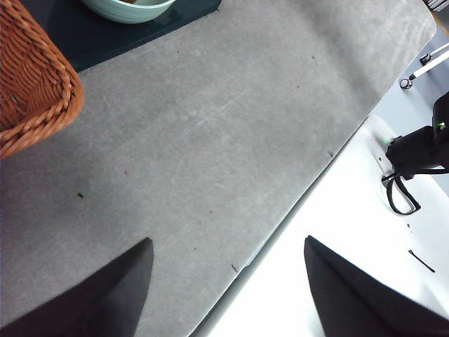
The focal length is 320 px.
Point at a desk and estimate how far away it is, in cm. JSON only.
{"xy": [210, 140], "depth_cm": 35.4}
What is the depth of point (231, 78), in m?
0.399
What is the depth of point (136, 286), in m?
0.103
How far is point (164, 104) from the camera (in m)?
0.341
